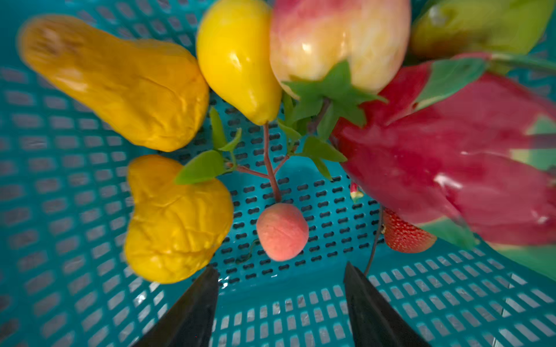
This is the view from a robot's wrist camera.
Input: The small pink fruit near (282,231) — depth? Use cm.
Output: About 13.3cm
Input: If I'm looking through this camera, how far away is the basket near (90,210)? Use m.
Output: About 0.117m
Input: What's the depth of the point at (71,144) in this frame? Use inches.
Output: About 4.5in
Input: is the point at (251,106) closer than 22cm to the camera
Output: Yep
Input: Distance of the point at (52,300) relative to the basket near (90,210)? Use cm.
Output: About 4.3cm
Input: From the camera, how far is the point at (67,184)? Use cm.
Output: About 10.9cm
